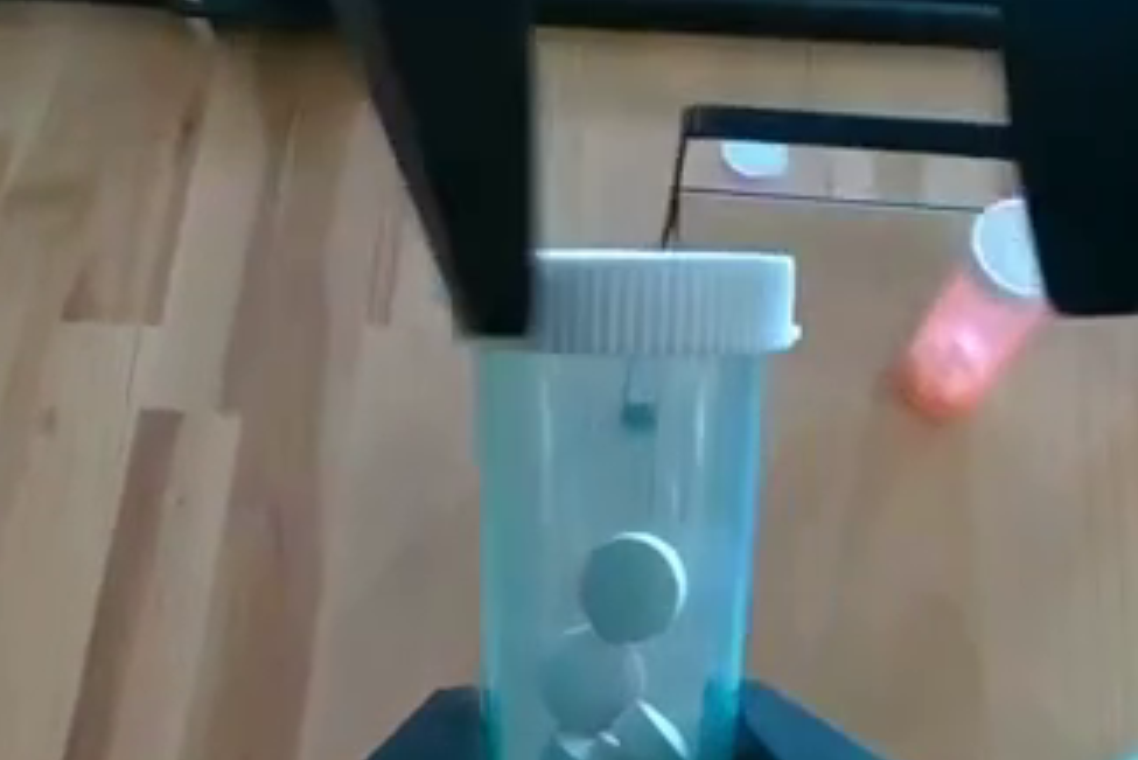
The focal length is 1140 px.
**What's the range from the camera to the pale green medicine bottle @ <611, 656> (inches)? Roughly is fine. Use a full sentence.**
Measured from the camera, the pale green medicine bottle @ <611, 656> is 4 inches away.

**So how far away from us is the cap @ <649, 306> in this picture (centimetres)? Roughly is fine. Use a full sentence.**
In camera coordinates, the cap @ <649, 306> has a depth of 9 centimetres.

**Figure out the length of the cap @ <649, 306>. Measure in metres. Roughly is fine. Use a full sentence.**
Tip to tip, the cap @ <649, 306> measures about 0.02 metres.

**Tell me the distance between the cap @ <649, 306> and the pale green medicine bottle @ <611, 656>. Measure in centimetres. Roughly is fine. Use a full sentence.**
The actual distance between the cap @ <649, 306> and the pale green medicine bottle @ <611, 656> is close to 3 centimetres.

